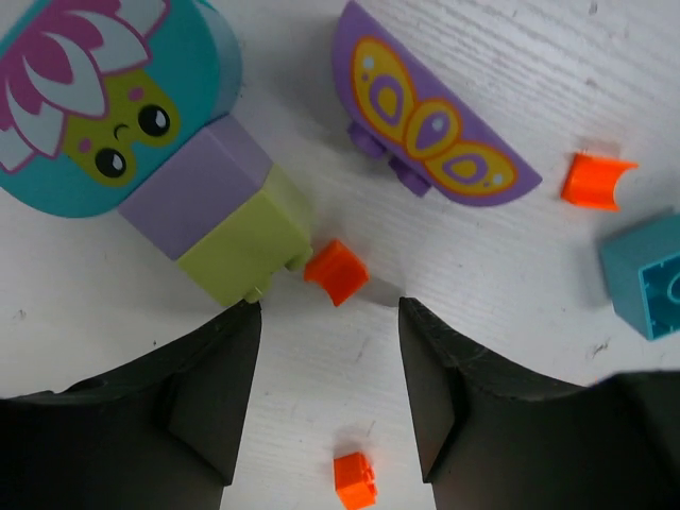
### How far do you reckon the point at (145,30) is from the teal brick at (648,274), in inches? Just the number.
6.4

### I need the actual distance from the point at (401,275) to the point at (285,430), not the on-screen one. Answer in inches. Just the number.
3.4

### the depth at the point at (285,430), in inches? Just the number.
7.0

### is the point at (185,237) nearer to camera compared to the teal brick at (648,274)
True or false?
true

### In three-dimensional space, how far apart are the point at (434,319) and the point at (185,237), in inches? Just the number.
2.8

